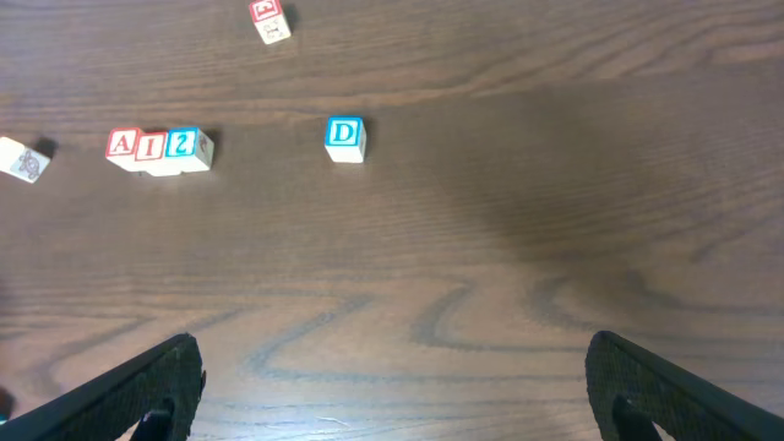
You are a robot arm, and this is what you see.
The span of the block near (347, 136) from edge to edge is 3.5 centimetres.
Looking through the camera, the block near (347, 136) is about 34.8 centimetres away.
